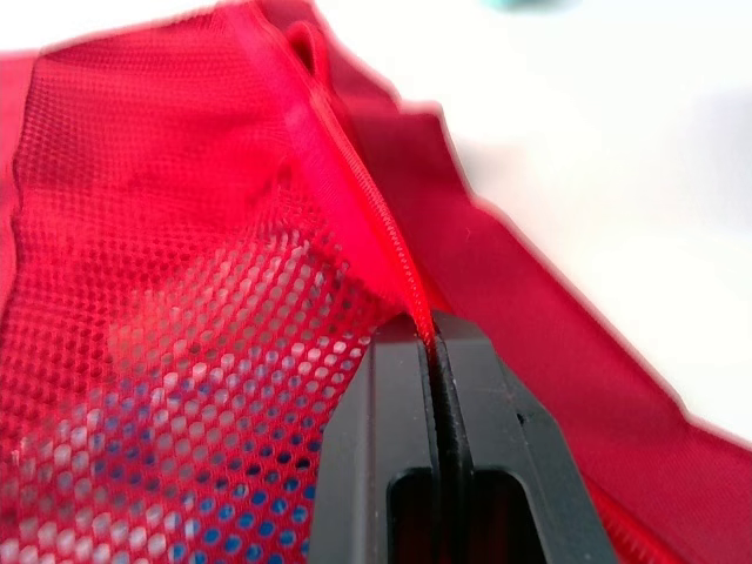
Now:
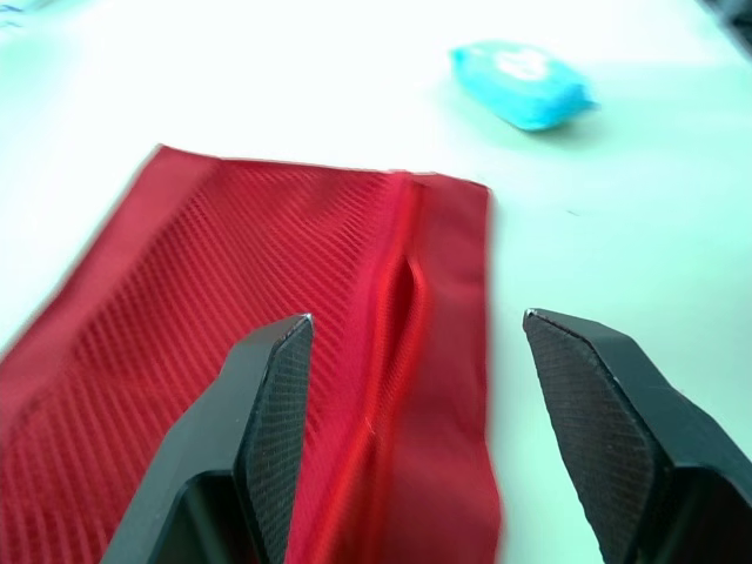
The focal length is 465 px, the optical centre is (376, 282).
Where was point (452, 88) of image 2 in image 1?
out of view
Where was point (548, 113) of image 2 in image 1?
out of view
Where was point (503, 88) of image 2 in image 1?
out of view
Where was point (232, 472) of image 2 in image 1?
on the gripper
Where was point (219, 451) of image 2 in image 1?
on the gripper
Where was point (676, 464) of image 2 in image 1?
on the gripper
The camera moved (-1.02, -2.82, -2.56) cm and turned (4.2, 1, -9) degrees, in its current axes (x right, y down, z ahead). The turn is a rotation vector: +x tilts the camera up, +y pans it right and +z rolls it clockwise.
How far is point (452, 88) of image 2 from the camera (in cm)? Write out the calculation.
In image 1: out of view, so can't triangulate
Estimated depth: about 31.4 cm
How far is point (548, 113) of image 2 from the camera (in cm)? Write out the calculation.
In image 1: out of view, so can't triangulate
Estimated depth: about 26.2 cm
